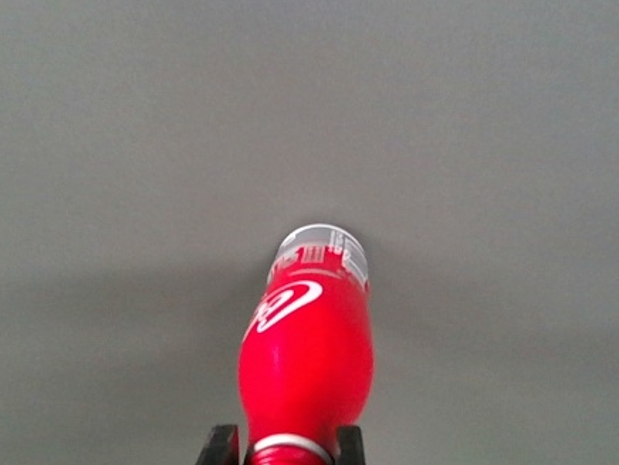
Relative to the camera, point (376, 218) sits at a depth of 31 centimeters.
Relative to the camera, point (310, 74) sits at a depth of 28 centimeters.
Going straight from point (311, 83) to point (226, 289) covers 13 centimeters.
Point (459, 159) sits 30 centimeters from the camera.
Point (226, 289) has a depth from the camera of 32 centimeters.
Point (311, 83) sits 29 centimeters from the camera.
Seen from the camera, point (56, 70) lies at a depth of 28 centimeters.
